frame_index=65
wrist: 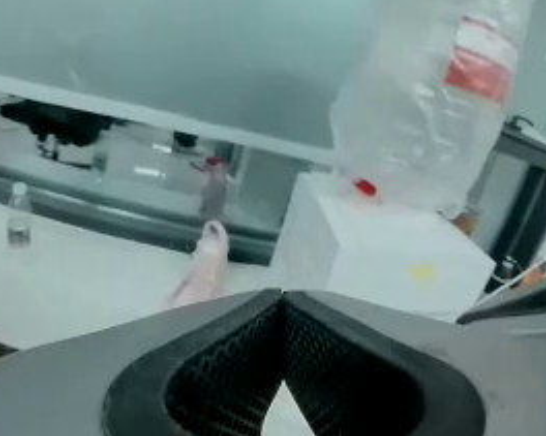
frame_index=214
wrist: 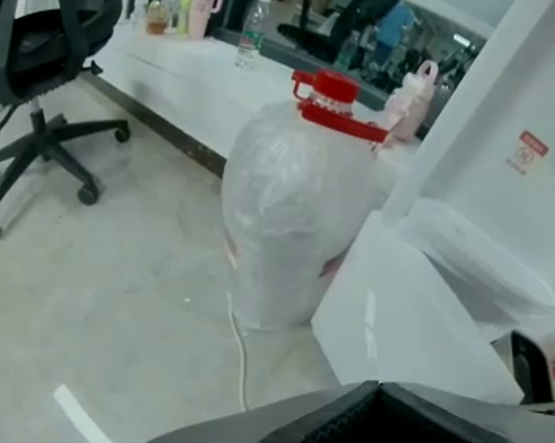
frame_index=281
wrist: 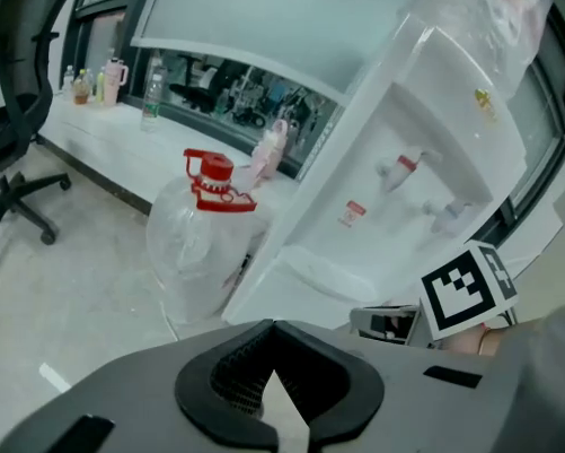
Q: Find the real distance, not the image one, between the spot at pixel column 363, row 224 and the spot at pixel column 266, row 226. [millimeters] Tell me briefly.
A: About 383 millimeters.
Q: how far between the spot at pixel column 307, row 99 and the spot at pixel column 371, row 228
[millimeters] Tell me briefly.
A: I'd say 753 millimeters.
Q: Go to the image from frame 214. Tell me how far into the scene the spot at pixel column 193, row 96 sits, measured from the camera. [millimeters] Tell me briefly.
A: 868 millimeters or so.
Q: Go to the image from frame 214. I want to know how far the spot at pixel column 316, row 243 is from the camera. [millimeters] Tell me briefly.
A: Roughly 358 millimeters from the viewpoint.
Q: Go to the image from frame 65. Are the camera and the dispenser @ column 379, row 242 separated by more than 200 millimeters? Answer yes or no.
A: Yes
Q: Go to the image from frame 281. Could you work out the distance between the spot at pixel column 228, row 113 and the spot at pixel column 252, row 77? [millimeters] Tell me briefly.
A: About 228 millimeters, straight-line.
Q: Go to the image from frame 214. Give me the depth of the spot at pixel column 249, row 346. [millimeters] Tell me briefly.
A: The camera is 519 millimeters from the spot at pixel column 249, row 346.
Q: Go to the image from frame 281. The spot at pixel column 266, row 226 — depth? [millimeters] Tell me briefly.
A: Around 609 millimeters.
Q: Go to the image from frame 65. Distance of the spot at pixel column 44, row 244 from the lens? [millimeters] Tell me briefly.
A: Depth: 817 millimeters.
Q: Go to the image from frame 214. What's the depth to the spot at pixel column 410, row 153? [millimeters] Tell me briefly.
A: I'd say 530 millimeters.
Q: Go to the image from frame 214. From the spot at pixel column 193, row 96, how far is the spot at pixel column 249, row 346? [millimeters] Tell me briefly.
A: Roughly 829 millimeters.
